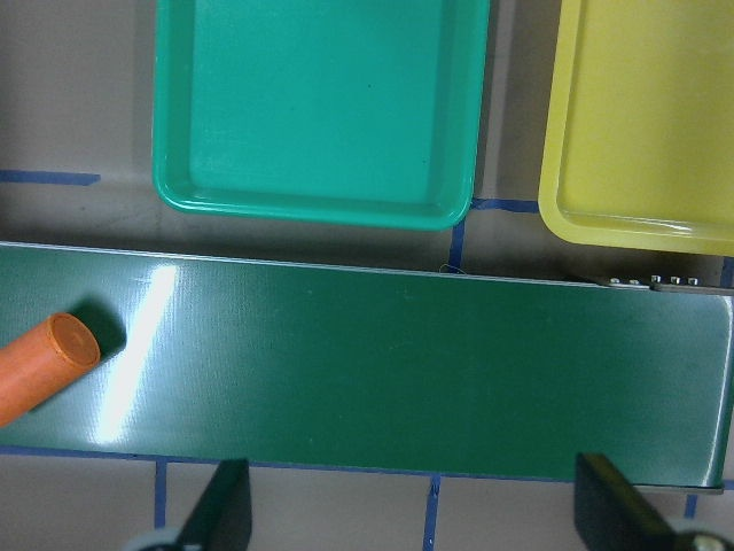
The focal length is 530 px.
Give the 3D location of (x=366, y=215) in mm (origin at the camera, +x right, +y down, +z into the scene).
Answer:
(-2, -48, 422)

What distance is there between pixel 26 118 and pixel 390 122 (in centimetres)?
29.7

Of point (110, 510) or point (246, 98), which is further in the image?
point (110, 510)

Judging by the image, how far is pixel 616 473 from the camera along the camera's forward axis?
131 mm

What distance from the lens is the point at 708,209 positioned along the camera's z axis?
0.449 meters

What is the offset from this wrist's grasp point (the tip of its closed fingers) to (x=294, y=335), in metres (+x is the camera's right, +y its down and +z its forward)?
(-0.067, -0.014, 0.230)

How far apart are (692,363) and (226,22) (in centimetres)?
44.4

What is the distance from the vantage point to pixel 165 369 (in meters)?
0.393

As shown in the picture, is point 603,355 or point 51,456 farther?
point 51,456

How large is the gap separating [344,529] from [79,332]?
284mm

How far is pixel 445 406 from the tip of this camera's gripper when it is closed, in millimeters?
245

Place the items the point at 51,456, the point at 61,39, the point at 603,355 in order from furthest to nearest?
the point at 51,456 > the point at 61,39 > the point at 603,355

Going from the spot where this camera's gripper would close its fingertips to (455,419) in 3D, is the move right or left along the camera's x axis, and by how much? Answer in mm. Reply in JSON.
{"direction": "right", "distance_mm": 53}

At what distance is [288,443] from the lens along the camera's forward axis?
401 mm

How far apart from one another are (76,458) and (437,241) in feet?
1.219

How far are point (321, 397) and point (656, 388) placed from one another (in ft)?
0.821

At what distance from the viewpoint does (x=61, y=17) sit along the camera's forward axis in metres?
0.423

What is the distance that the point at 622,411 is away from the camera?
0.400m

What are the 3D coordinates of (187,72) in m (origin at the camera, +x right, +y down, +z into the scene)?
(-0.145, -0.161, 0.424)

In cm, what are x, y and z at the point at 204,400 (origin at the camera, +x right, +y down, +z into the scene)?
(-12.2, 9.2, 39.6)

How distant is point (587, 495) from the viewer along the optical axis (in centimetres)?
13.6

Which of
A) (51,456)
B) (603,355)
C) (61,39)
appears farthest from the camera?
(51,456)

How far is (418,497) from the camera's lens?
0.479 m

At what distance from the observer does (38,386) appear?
373 millimetres

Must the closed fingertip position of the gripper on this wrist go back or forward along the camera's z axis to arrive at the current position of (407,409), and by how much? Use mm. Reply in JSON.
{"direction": "forward", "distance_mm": 238}

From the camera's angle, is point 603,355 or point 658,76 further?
point 658,76

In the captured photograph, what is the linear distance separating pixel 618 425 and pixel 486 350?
11.7cm
